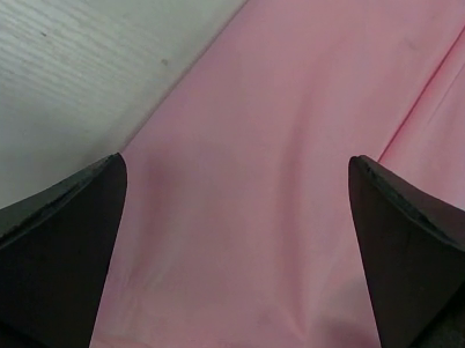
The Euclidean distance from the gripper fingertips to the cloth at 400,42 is 7 inches.
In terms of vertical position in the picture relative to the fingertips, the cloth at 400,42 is further up.
